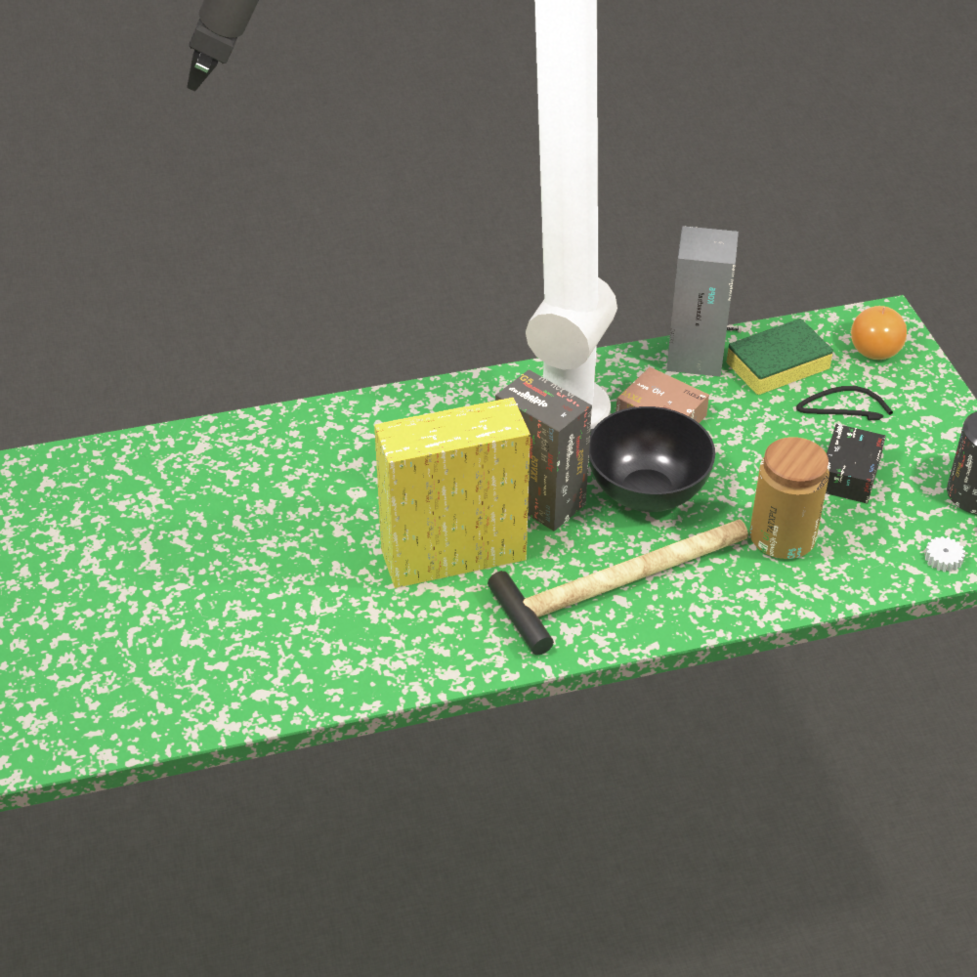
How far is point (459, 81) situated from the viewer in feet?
13.944

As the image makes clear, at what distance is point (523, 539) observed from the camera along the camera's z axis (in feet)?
6.568

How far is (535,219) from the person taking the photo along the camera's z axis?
3853 millimetres

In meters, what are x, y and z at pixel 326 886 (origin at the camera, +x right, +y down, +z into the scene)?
(-0.244, 0.601, 2.647)

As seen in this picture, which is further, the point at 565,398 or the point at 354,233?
the point at 354,233

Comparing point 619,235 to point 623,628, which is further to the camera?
point 619,235

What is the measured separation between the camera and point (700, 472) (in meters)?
2.094

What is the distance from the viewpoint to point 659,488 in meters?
2.108

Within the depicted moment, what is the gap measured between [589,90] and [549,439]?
0.385 metres

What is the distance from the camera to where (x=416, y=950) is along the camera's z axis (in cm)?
257.1

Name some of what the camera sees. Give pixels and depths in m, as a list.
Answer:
- sponge [779, 356]: 2.239 m
- jar [789, 497]: 1.956 m

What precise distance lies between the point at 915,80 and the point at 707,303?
7.707ft

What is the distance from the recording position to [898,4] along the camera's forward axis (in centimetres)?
452.4

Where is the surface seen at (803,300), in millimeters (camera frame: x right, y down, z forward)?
(657, -392, 3656)

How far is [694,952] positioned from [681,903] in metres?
0.083

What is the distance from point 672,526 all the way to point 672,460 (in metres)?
0.099

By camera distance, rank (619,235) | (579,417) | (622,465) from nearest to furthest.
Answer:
(579,417) → (622,465) → (619,235)

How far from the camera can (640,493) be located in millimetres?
2016
